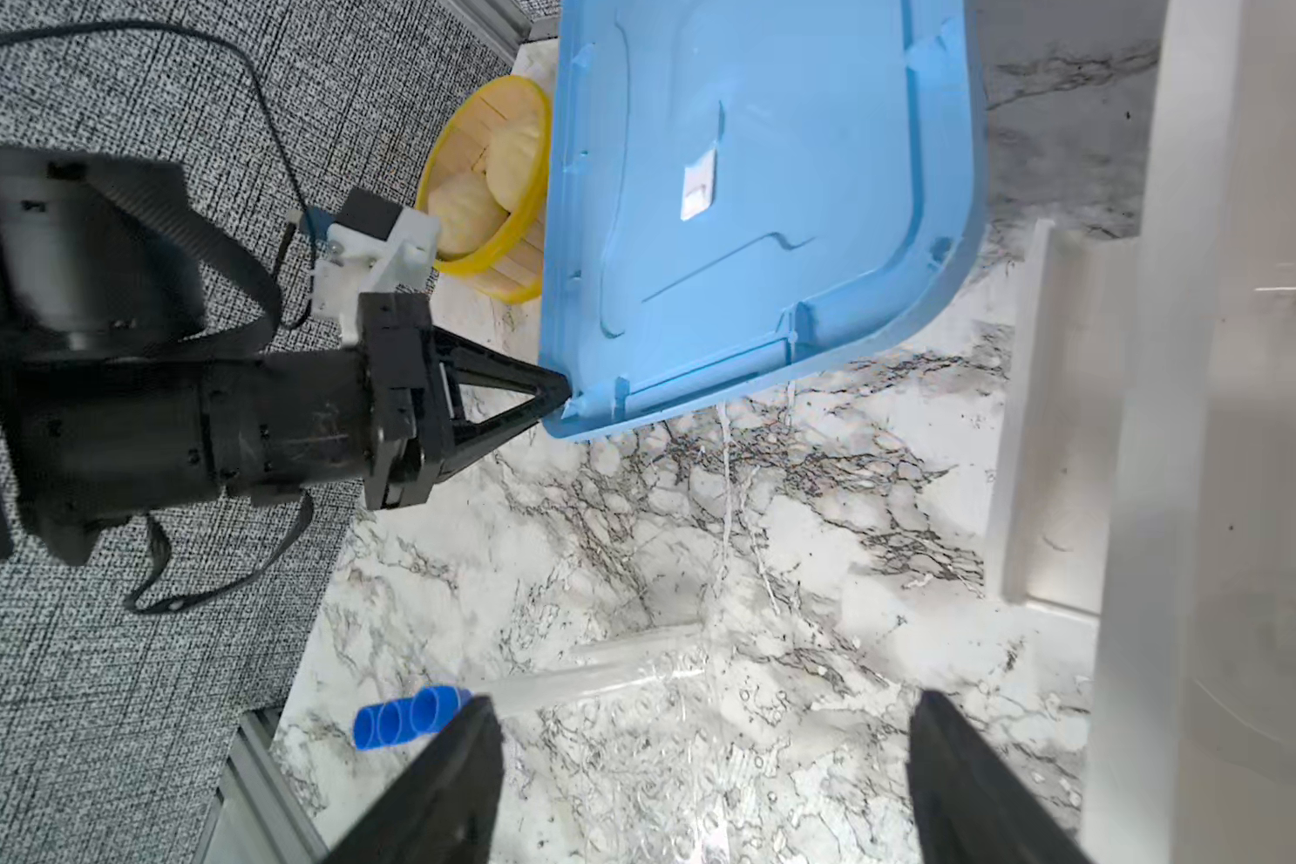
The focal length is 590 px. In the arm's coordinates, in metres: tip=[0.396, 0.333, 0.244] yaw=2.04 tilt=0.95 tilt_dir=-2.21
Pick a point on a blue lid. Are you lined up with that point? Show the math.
Blue lid: at (767, 221)
Where the gripper would land if it went straight down: (939, 660)
Offset right in the picture ≈ -0.020 m
Offset up in the picture ≈ 0.156 m
Picture right, in the arm's axes = (cos(yaw), sin(yaw)) = (cos(2.04), sin(2.04)) = (-0.452, 0.892)
Picture up, in the arm's axes = (-sin(yaw), cos(yaw)) = (-0.892, -0.452)
Move = offset right × picture right + offset up × picture up = -0.020 × (-0.452, 0.892) + 0.156 × (-0.892, -0.452) = (-0.130, -0.088) m
Target = tip + move = (0.396, 0.333) + (-0.130, -0.088) = (0.266, 0.245) m
Length of the move = √((-0.130)² + (-0.088)²) = 0.157 m
Lined up (within 0.02 m)? 0.157 ≥ 0.02, so no
